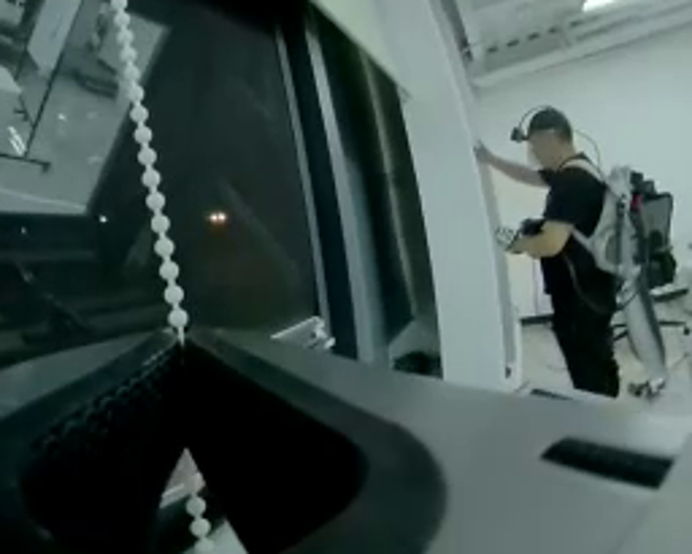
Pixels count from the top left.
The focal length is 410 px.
how far is it the surface at x=485, y=112 to the surface at x=331, y=247
Measure in centimeters.
376 cm
Which sits in front relative to the camera, the surface at x=268, y=241 or the surface at x=331, y=247?
the surface at x=268, y=241
If you measured straight from the surface at x=463, y=158 to the surface at x=36, y=95 with a ruler, what would you get, in centimeters?
124 cm
Find the depth of the surface at x=36, y=95. Measure in centimeters.
26 cm
Which of the two, the surface at x=463, y=158 or the surface at x=60, y=163, is further from the camera?
the surface at x=463, y=158
